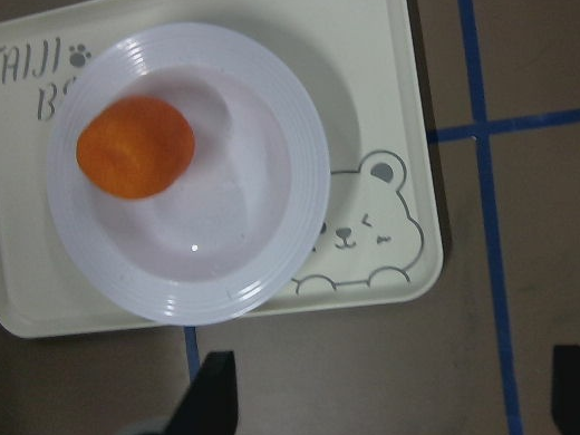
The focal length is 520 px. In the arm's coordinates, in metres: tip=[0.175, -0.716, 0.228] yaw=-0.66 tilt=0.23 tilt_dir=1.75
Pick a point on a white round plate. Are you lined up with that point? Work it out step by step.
White round plate: at (195, 253)
Going straight down, the gripper lands at: (423, 263)
Error right in the image ~ -0.179 m
Error up in the image ~ 0.007 m
Image right, in the arm's axes = (cos(yaw), sin(yaw)) = (cos(-0.66), sin(-0.66)) = (0.790, -0.613)
Image up, in the arm's axes = (-sin(yaw), cos(yaw)) = (0.613, 0.790)
Move = error right * image right + error up * image up = -0.179 * (0.790, -0.613) + 0.007 * (0.613, 0.790) = (-0.137, 0.115) m
New position = tip + move = (0.175, -0.716) + (-0.137, 0.115) = (0.038, -0.601) m
Length of the move = sqrt((-0.137)**2 + 0.115**2) = 0.179 m
Lined up (within 0.02 m)? 0.179 >= 0.02, so no
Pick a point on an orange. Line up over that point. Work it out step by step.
Orange: at (135, 147)
Going straight down, the gripper lands at: (423, 263)
Error right in the image ~ -0.181 m
Error up in the image ~ 0.085 m
Image right, in the arm's axes = (cos(yaw), sin(yaw)) = (cos(-0.66), sin(-0.66)) = (0.790, -0.613)
Image up, in the arm's axes = (-sin(yaw), cos(yaw)) = (0.613, 0.790)
Move = error right * image right + error up * image up = -0.181 * (0.790, -0.613) + 0.085 * (0.613, 0.790) = (-0.091, 0.178) m
New position = tip + move = (0.175, -0.716) + (-0.091, 0.178) = (0.084, -0.538) m
Length of the move = sqrt((-0.091)**2 + 0.178**2) = 0.200 m
Already lined up (within 0.02 m)? 0.200 >= 0.02, so no
